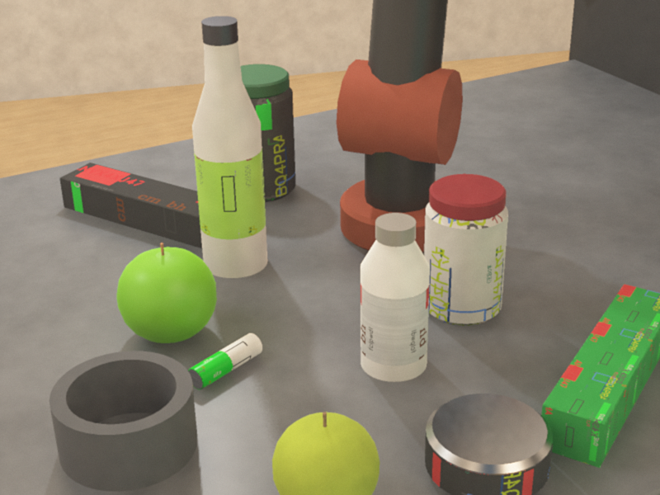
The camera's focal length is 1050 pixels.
- Quick one: depth of the jar seen at 465,248 (mm)?
- 845 millimeters
- Quick one: depth of the point at 216,131 (mm)?
- 899 millimeters
- Quick one: depth of the bottle seen at 394,302 (mm)?
- 783 millimeters
- Quick one: depth of the box seen at 134,202 (mm)?
- 1039 millimeters
